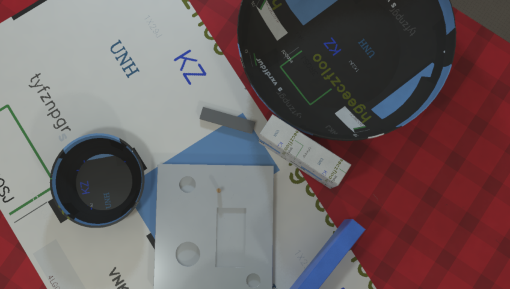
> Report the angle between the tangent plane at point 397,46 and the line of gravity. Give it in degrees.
89 deg.
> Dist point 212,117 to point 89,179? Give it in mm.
166 mm.
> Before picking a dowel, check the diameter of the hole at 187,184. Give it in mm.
20 mm.
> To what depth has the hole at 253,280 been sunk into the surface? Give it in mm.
4 mm.
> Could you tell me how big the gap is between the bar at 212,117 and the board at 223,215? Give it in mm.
39 mm.
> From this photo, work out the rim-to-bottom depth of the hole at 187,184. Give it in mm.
6 mm.
